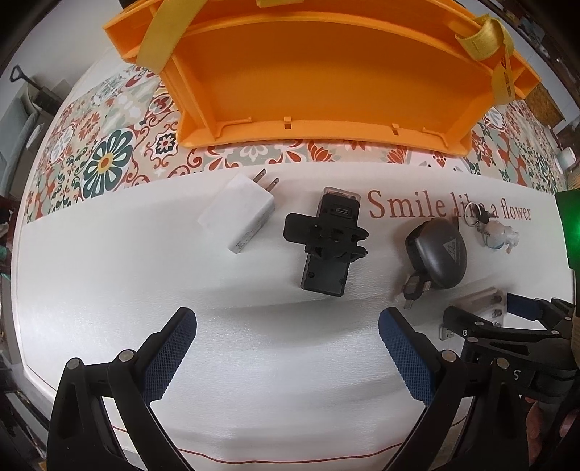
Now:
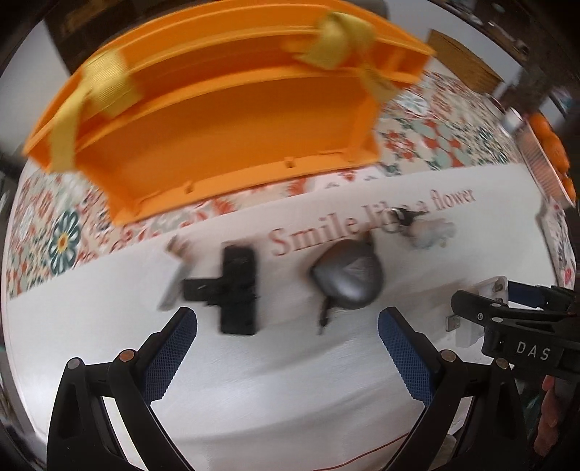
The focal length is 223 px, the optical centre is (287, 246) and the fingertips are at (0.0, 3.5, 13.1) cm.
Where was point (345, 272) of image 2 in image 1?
[443, 249]
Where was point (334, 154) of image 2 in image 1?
[435, 136]
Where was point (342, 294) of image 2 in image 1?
[435, 271]
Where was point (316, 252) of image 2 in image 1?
[411, 224]
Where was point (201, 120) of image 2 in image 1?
[339, 54]
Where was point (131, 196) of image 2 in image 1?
[215, 117]
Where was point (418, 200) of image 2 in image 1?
[492, 203]
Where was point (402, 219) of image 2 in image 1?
[480, 215]
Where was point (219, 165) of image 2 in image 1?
[329, 109]
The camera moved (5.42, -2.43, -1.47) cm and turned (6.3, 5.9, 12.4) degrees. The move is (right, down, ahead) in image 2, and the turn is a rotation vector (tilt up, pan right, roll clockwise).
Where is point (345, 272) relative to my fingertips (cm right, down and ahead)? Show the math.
In image 1: (443, 249)
Lens distortion: too large to triangulate
Depth ≈ 15.5 cm
Right of the camera = (x - centre x) × depth / focal length = (345 - 287) × 15.5 / 223 = 4.0 cm
Down from the camera = (y - centre y) × depth / focal length = (272 - 246) × 15.5 / 223 = 1.8 cm
Offset = (right, down, depth) - fingertips = (4.0, 1.8, 15.5) - (0.0, 3.5, 13.1) = (4.0, -1.7, 2.4) cm
Between the fingers? no
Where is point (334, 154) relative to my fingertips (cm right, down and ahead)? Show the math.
In image 1: (435, 136)
Lens distortion: too large to triangulate
Depth ≈ 20.1 cm
Right of the camera ≈ 4.6 cm
Down from the camera ≈ -9.0 cm
Offset = (right, down, depth) - fingertips = (4.6, -9.0, 20.1) - (0.0, 3.5, 13.1) = (4.6, -12.5, 7.0) cm
Between the fingers? no
